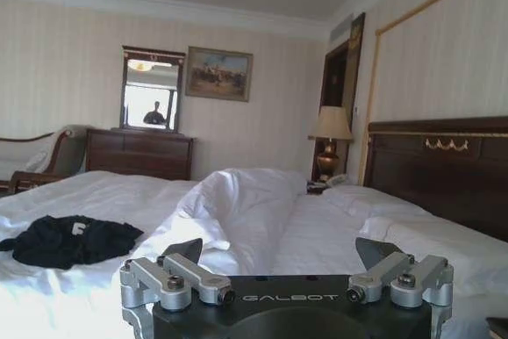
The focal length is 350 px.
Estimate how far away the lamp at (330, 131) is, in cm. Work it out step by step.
Real size ≈ 55.8 cm
Opposite edges: (326, 106), (337, 165)
Size in the image = √((337 - 326)² + (165 - 106)²) = 60 px
Distance from the camera = focal length · real size / size in the image = 350 · 55.8 / 60 = 325.5 cm
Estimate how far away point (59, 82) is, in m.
4.12
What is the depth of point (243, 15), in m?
4.31
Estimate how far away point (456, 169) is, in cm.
180.6
